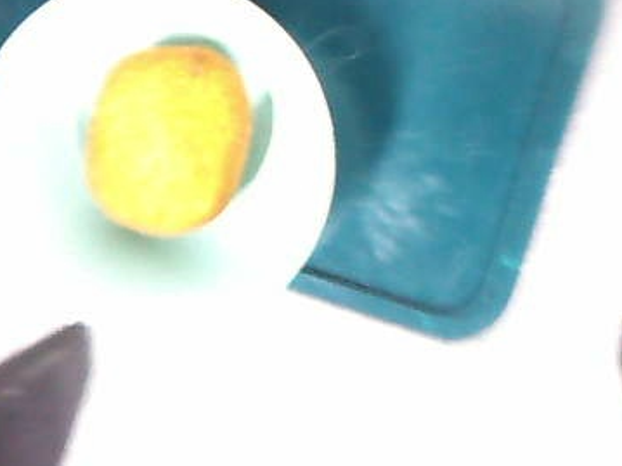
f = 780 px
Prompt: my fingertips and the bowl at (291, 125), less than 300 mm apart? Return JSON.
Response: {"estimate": true}

